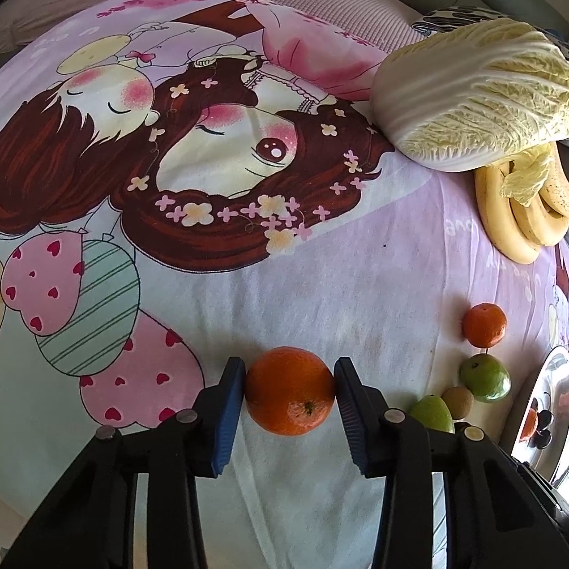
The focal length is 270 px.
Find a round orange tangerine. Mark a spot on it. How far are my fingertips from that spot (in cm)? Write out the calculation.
Where the fingertips would meet: pixel (286, 366), depth ≈ 13.1 cm
Round orange tangerine: pixel (290, 392), depth ≈ 9.9 cm
Ahead = object depth - fingertip depth = 9.9 - 13.1 = -3.2 cm
Right of the fingertips ≈ 0.2 cm
Down from the fingertips ≈ 0.2 cm
Distance = √(ahead² + right² + down²) = √((-3.2)² + 0.2² + 0.2²) = 3.2 cm
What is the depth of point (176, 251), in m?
0.130
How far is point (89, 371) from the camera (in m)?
0.107
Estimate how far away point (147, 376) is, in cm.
11.6
